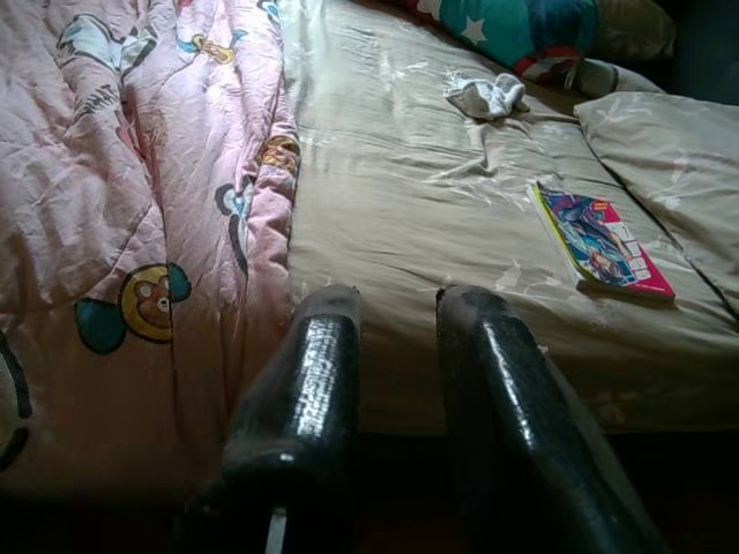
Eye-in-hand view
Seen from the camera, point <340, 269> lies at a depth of 55 centimetres.
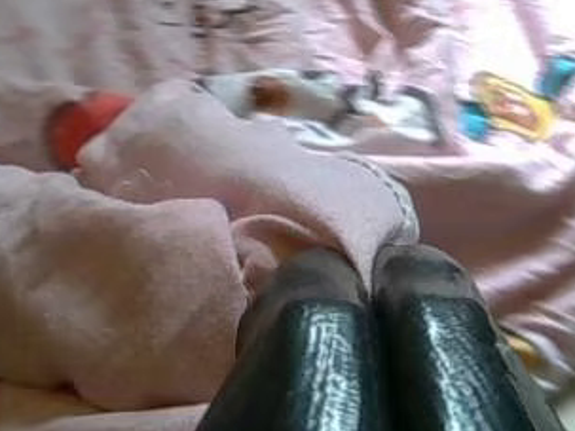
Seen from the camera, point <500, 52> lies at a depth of 60 centimetres.
